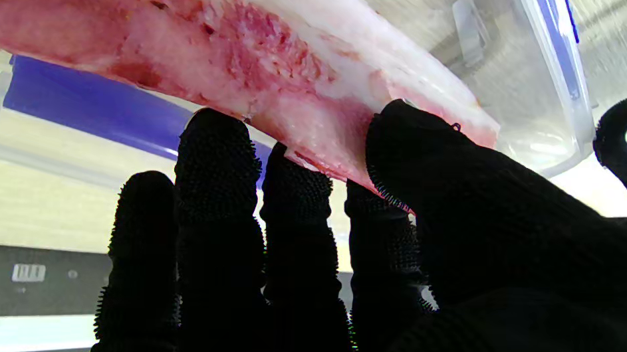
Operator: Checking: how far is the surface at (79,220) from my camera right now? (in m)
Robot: 0.329
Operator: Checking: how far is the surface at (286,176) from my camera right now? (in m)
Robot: 0.122
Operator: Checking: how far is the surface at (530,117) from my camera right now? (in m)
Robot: 0.242
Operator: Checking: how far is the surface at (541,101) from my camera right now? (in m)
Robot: 0.227
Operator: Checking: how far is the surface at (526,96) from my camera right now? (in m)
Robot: 0.221
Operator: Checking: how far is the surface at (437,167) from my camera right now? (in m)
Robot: 0.077
